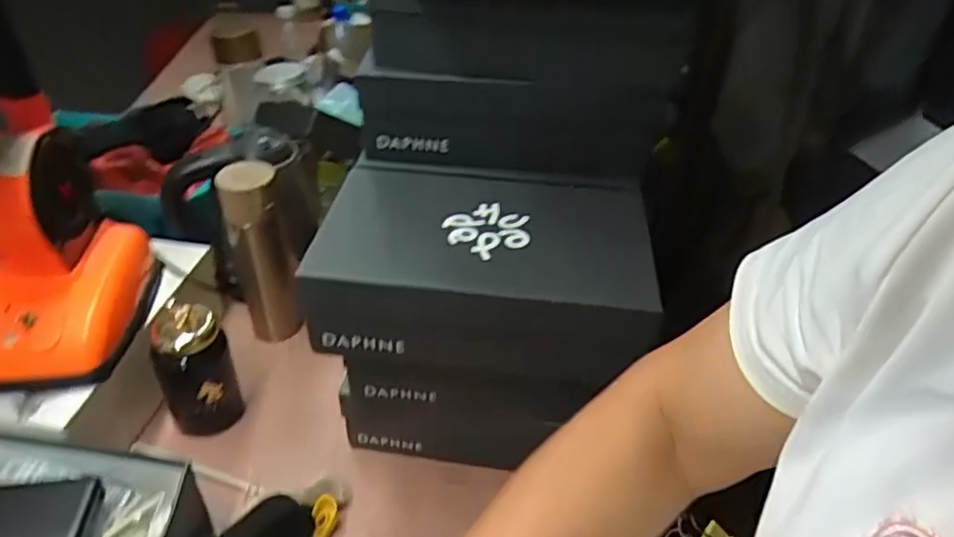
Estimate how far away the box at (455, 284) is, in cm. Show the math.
Endpoints: (298, 268), (661, 305)
True size ≈ 34.9 cm
Apparent size = √((661 − 298)² + (305 − 268)²) = 365 px
Focal length ≈ 640 px
Depth = focal length × true size / apparent size = 640 × 34.9 / 365 = 61.2 cm
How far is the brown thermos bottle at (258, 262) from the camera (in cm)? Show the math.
Endpoints: (241, 160), (280, 341)
True size ≈ 22.8 cm
Apparent size = √((280 − 241)² + (341 − 160)²) = 185 px
Depth = focal length × true size / apparent size = 640 × 22.8 / 185 = 78.9 cm
